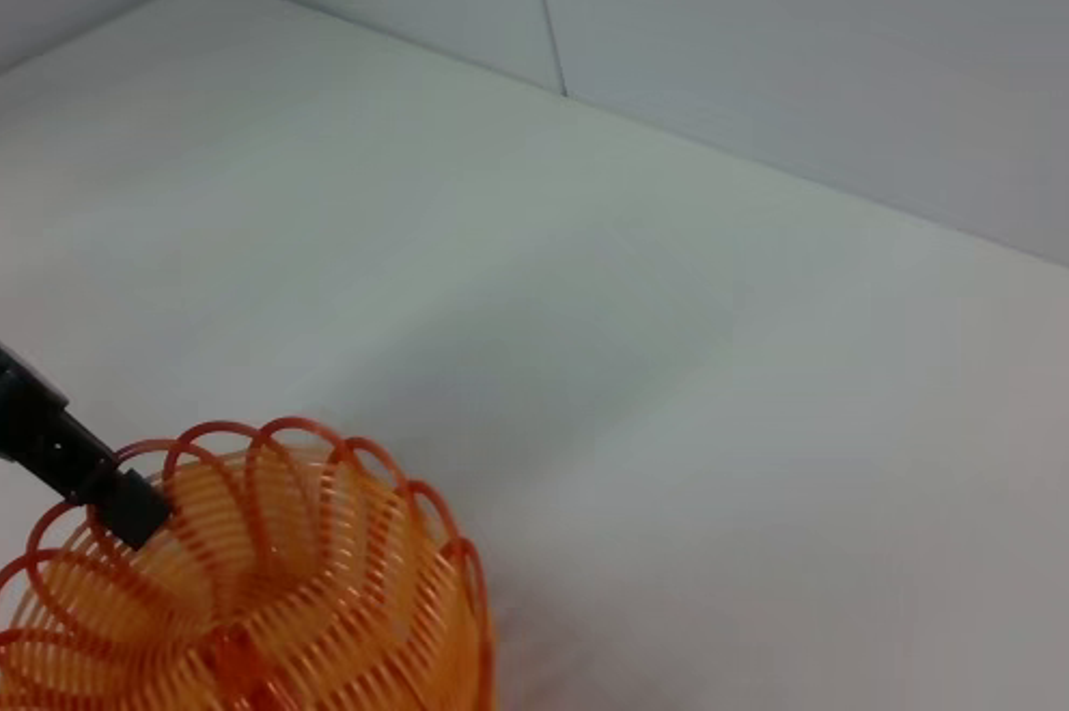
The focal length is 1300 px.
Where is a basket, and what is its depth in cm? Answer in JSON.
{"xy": [311, 580], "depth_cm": 40.8}
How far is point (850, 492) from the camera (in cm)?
40.6
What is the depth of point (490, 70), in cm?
70.6
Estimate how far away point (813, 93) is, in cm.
52.0
